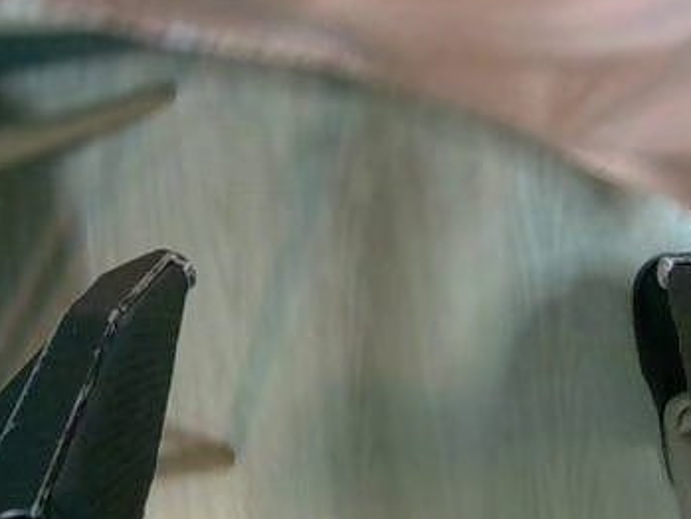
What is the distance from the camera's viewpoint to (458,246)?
0.659 meters

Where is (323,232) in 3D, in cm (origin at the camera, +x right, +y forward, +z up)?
(-1.8, 69.7, 2.4)

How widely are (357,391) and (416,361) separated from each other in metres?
0.059

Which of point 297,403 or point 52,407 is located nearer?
point 52,407

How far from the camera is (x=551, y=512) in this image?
0.656 metres

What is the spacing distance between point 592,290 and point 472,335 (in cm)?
10.4

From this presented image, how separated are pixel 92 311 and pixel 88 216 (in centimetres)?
71.3

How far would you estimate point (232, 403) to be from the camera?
736mm

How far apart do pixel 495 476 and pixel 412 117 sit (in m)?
0.301

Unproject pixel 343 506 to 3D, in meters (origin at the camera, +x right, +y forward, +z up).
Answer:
(-0.001, 0.713, -0.209)

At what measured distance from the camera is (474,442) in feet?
2.199

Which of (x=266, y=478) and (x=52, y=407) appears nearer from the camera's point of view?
(x=52, y=407)

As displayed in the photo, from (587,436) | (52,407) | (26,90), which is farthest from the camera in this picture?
(26,90)

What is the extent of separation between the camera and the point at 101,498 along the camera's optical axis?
8.1 cm

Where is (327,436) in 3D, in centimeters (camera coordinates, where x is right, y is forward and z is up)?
(-1.5, 71.1, -15.1)

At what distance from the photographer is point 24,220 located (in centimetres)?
79.5

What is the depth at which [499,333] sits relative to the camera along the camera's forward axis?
2.147 feet

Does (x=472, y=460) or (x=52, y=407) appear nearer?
(x=52, y=407)

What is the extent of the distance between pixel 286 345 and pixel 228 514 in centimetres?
16.3

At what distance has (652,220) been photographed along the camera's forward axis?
0.608 metres

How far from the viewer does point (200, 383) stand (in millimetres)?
744

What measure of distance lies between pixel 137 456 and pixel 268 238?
0.627m

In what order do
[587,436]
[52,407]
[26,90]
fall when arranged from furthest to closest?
1. [26,90]
2. [587,436]
3. [52,407]
